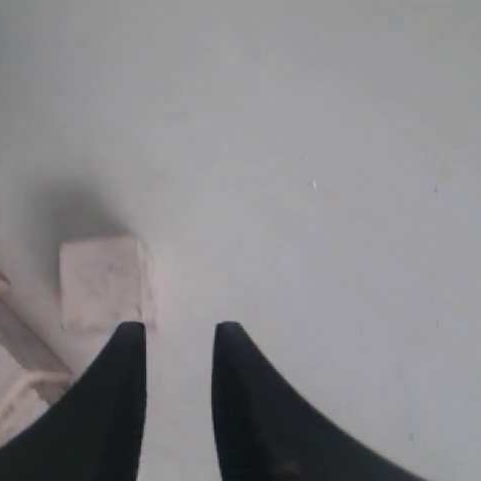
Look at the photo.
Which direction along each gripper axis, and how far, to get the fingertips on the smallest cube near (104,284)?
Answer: 3.2 cm left, 3.6 cm down and 10.4 cm forward
